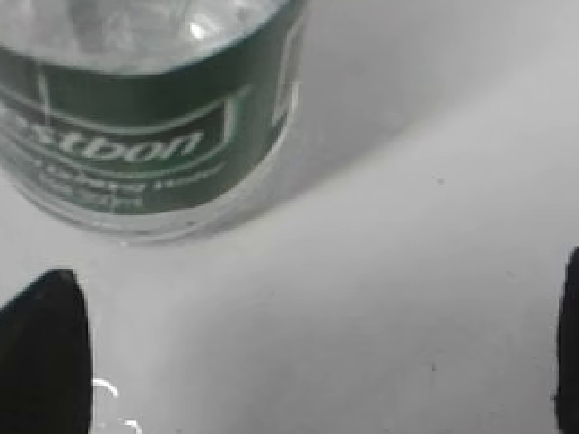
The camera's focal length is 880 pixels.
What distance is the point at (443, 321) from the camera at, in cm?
About 17.9 centimeters.
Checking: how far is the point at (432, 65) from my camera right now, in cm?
About 19.8 centimeters.
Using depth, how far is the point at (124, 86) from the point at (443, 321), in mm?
About 95 millimeters.
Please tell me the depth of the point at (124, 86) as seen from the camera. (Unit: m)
About 0.108 meters.
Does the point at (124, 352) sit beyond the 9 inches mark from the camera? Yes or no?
No.
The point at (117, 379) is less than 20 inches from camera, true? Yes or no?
Yes.
